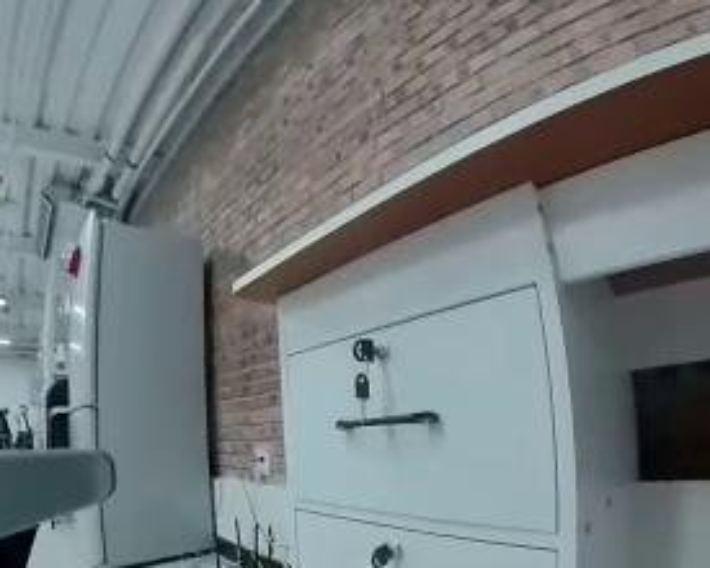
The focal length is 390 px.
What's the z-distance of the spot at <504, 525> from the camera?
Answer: ~24.6 centimetres.
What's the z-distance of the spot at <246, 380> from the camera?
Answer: ~150.7 centimetres.
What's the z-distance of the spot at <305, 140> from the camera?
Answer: ~150.8 centimetres.
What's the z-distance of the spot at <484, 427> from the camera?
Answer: ~27.9 centimetres.
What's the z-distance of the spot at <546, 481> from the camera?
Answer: ~23.7 centimetres.
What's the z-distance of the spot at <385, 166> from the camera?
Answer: ~119.1 centimetres.
